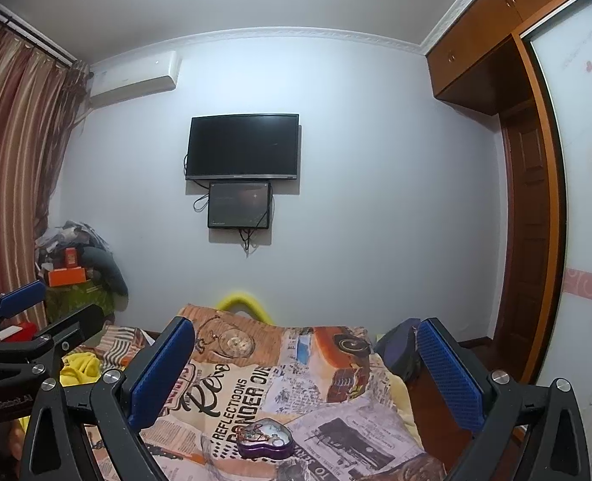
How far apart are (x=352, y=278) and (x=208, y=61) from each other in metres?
1.951

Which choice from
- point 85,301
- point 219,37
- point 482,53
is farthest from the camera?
point 219,37

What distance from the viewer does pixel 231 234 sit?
1.690m

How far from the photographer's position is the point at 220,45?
1.612 meters

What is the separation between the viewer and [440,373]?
0.302 ft

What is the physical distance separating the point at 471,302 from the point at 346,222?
127.7 centimetres

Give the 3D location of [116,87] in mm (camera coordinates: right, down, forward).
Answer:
(-1430, -1221, 1461)

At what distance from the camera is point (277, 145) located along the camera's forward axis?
5.252 feet

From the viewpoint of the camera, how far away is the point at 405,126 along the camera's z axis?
168.1 centimetres

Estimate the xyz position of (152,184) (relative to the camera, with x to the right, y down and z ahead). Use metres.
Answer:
(-1.022, -0.406, 1.656)

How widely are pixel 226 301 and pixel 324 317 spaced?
66.6 cm

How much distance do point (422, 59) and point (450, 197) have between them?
3.994 ft

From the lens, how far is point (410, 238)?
5.645 feet

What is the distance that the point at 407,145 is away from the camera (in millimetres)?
1689

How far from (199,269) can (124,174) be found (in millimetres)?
950

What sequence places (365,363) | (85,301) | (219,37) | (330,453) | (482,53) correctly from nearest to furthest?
(330,453), (365,363), (482,53), (85,301), (219,37)

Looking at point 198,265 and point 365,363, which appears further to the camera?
point 198,265

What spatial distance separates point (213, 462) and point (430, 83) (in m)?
2.476

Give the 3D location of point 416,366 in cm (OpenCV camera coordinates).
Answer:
(77.9, 81.4, 143.3)

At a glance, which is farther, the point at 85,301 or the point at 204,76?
the point at 204,76

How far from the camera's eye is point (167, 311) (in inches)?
66.84

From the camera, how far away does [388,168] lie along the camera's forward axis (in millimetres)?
1693

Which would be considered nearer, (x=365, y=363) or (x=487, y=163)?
(x=365, y=363)
